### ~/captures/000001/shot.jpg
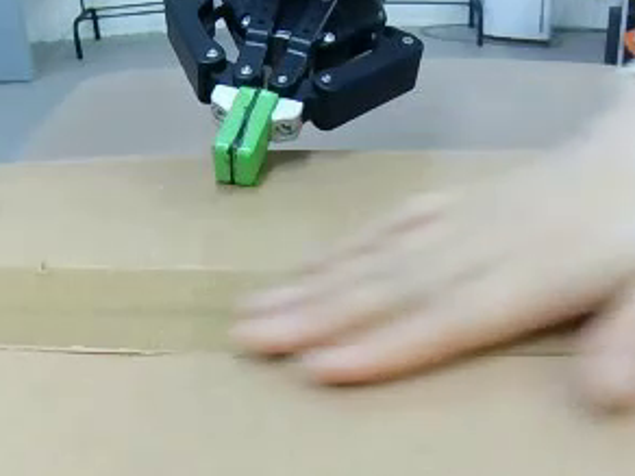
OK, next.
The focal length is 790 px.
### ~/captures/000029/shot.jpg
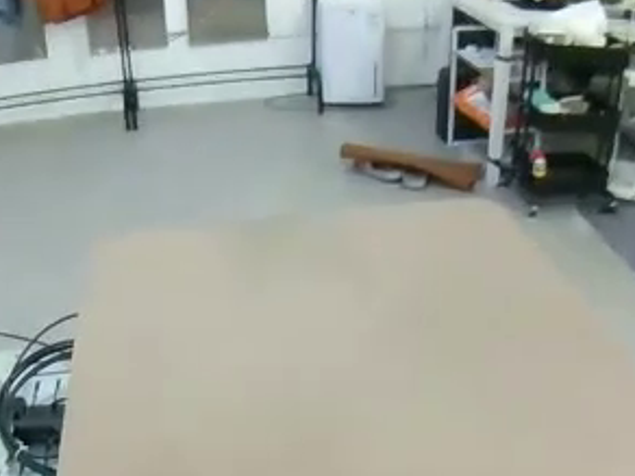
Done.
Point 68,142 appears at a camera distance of 152.8 inches.
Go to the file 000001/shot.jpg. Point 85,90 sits 30.3 inches from the camera.
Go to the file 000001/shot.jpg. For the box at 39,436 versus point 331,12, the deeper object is point 331,12.
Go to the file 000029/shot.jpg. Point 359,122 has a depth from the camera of 157.7 inches.
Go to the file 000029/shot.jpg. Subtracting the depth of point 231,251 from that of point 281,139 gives 109.2 inches.
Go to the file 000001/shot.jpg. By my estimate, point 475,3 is 149.9 inches from the camera.
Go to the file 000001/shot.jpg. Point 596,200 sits 9.1 inches from the camera.
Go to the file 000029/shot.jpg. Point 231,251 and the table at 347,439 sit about 15.4 inches from each other.
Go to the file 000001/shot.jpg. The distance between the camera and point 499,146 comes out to 23.7 inches.
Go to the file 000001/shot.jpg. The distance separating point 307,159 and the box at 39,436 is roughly 7.2 inches.
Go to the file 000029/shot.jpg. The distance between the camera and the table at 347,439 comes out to 27.4 inches.
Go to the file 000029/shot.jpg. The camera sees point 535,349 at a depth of 32.1 inches.
